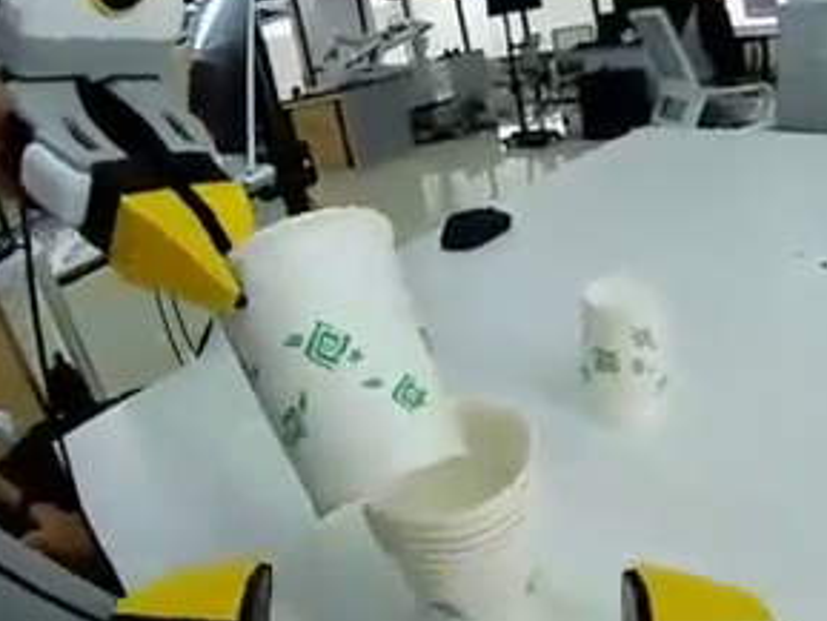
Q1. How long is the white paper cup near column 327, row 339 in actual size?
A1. 8.4 cm

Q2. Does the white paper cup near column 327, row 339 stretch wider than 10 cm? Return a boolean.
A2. false

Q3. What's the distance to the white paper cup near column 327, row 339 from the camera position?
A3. 17.4 cm

